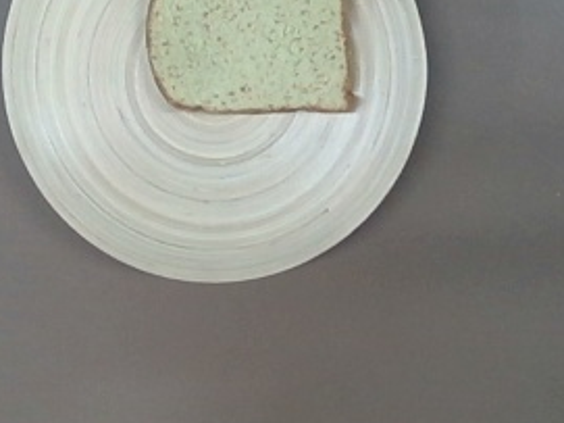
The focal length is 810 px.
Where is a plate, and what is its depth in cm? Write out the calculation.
Position in the image: (202, 198)
Edges: (3, 68), (425, 68)
Size in pixels = 425 - 3 = 422 px
True size ≈ 30.0 cm
Distance = focal length * true size / size in pixels = 810 * 30.0 / 422 = 57.6 cm
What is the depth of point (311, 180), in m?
0.597
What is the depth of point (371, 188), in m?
0.585
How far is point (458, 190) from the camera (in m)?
0.619
